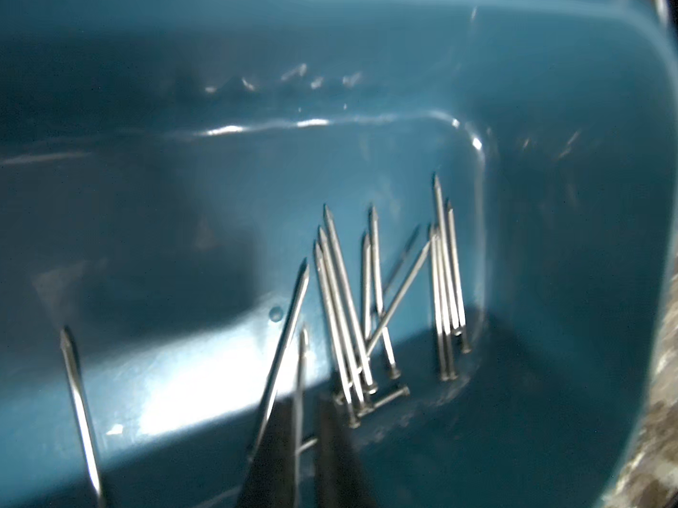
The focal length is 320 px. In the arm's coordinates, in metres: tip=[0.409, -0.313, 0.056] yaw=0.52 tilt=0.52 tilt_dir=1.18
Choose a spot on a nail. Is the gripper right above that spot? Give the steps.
Nail: at (66, 339)
Where the gripper would land: (270, 359)
Error right in the image ≈ -0.063 m
Error up in the image ≈ 0.020 m
Image right, in the arm's axes = (cos(yaw), sin(yaw)) = (cos(0.52), sin(0.52)) = (0.868, 0.497)
Image up, in the arm's axes = (-sin(yaw), cos(yaw)) = (-0.497, 0.868)
Move = error right × image right + error up × image up = -0.063 × (0.868, 0.497) + 0.020 × (-0.497, 0.868) = (-0.065, -0.014) m
New position = tip + move = (0.409, -0.313) + (-0.065, -0.014) = (0.344, -0.327) m
Distance to move = √((-0.065)² + (-0.014)²) = 0.066 m
Lined up (within 0.02 m)? 0.066 ≥ 0.02, so no
